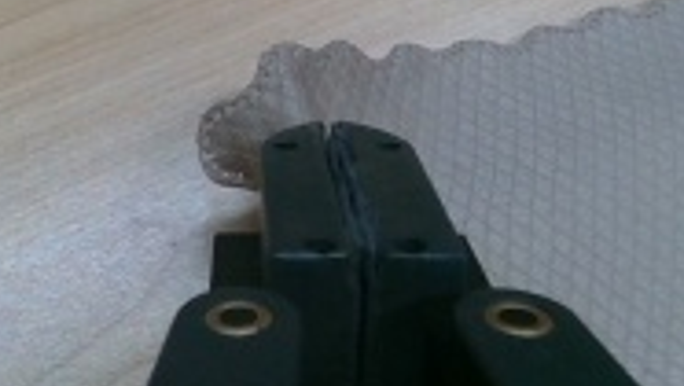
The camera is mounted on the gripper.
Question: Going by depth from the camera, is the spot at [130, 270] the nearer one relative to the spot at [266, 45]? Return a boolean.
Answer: True

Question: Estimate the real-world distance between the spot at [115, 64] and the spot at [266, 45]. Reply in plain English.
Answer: The straight-line distance between the spot at [115, 64] and the spot at [266, 45] is 28 millimetres.

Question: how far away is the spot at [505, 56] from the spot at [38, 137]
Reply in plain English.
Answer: Between the spot at [38, 137] and the spot at [505, 56], the distance is 82 millimetres.

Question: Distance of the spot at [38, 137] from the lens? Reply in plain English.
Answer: The estimated depth of the spot at [38, 137] from the camera is 132 millimetres.

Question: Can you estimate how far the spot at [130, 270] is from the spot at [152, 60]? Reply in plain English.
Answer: The straight-line distance between the spot at [152, 60] and the spot at [130, 270] is 40 millimetres.

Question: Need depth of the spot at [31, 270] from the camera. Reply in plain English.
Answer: In this image, the depth of the spot at [31, 270] is roughly 124 millimetres.

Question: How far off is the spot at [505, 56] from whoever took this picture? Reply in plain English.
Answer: The spot at [505, 56] appears at a camera distance of 140 millimetres.

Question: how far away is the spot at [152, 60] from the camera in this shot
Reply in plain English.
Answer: Seen from the camera, the spot at [152, 60] lies at a depth of 142 millimetres.

